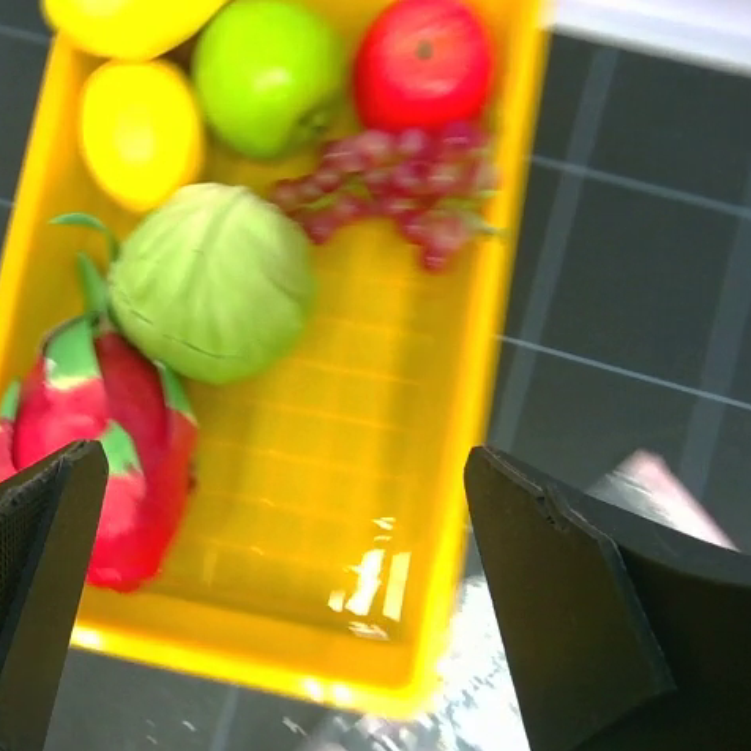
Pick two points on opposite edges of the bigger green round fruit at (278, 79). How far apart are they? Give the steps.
Real span ≈ 7.8 cm
Opposite edges: (194, 79), (346, 79)
Apparent span = 346 - 194 = 152 px
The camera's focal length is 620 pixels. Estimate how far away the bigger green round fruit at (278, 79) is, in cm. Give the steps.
Distance = focal length * real span / apparent span = 620 * 7.8 / 152 = 31.8 cm
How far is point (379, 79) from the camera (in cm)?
30.3
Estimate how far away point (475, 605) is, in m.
0.34
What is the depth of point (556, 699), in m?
0.10
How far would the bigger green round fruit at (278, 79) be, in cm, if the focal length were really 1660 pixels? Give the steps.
Distance = focal length * real span / apparent span = 1660 * 7.8 / 152 = 85.2 cm
